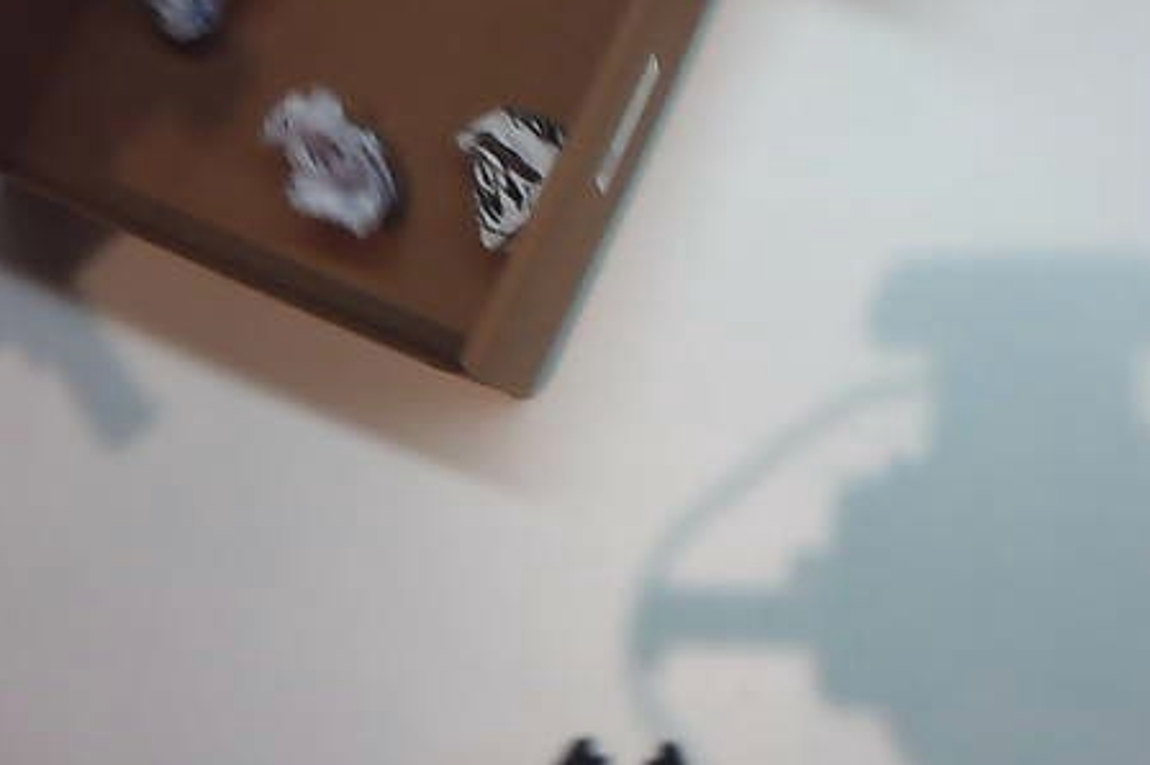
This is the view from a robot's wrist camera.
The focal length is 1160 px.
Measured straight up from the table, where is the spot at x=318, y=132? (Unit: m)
Its height is 0.023 metres.

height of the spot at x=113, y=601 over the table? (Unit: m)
Its height is 0.000 metres.

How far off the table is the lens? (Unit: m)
It's 0.366 metres up.

